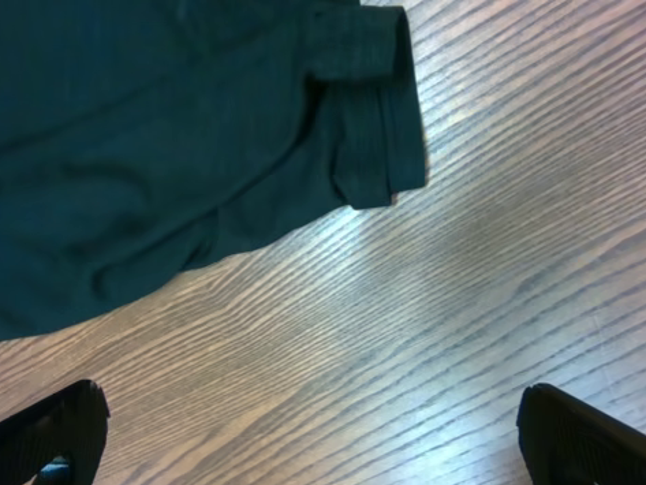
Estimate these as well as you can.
Along where the gripper points, the separation between its tips and the black fabric at (119, 137) is 227mm.
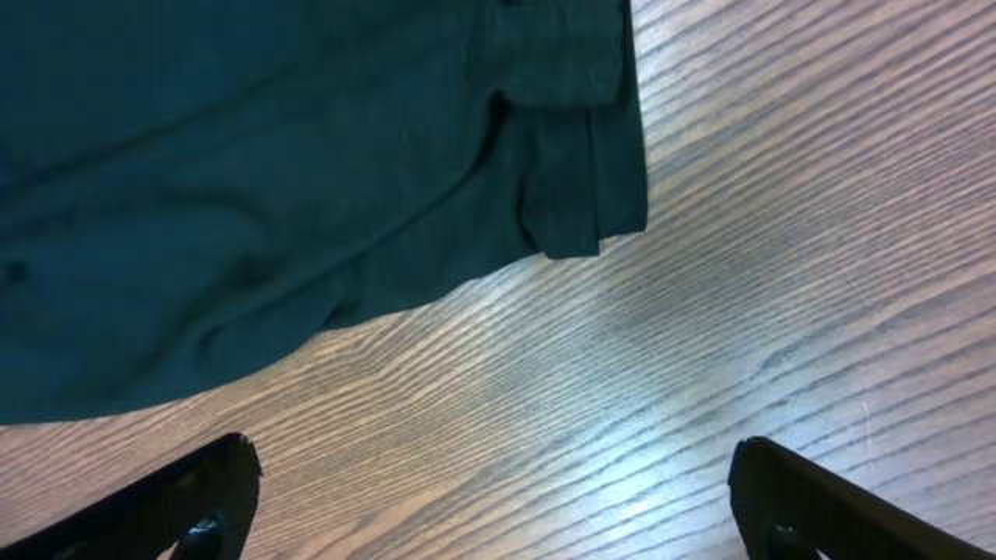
Along where the gripper points, the separation between its tips and the black fabric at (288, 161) is 173mm.
